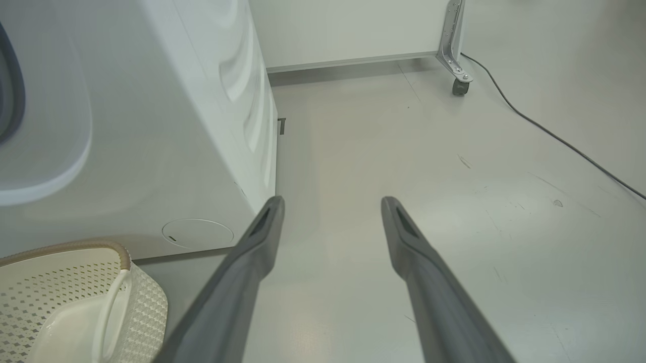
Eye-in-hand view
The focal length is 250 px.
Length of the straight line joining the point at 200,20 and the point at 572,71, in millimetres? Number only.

1106

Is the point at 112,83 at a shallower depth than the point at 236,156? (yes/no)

Yes

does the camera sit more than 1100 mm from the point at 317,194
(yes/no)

No

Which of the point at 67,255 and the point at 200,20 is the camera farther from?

point at 67,255

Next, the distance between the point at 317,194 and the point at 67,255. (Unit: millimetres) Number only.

408

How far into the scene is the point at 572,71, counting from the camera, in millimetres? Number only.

756

